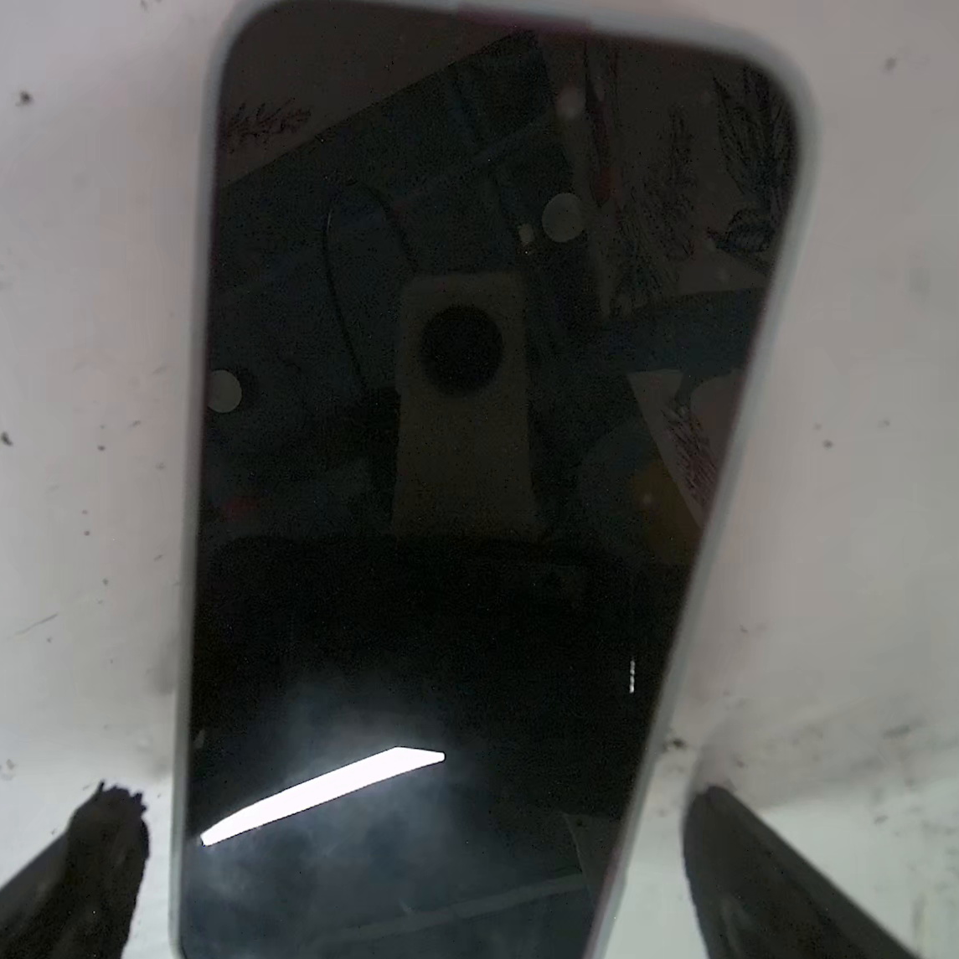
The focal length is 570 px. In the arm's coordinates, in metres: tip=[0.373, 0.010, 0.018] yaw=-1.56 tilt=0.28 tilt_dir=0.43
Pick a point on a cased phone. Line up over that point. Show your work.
Cased phone: pixel (486, 437)
Where the gripper would land: (412, 816)
Offset right in the picture: about 0.011 m
Offset up in the picture: about 0.060 m
Picture right, in the arm's axes = (cos(yaw), sin(yaw)) = (cos(-1.56), sin(-1.56)) = (0.011, -1.000)
Picture up, in the arm's axes = (-sin(yaw), cos(yaw)) = (1.000, 0.011)
Move = offset right * picture right + offset up * picture up = 0.011 * (0.011, -1.000) + 0.060 * (1.000, 0.011) = (0.060, -0.010) m
Goal = tip + move = (0.373, 0.010) + (0.060, -0.010) = (0.433, 0.000) m
Distance to move = sqrt(0.060^2 + (-0.010)^2) = 0.061 m
Lined up to begin with (within 0.02 m)? 0.061 >= 0.02, so no
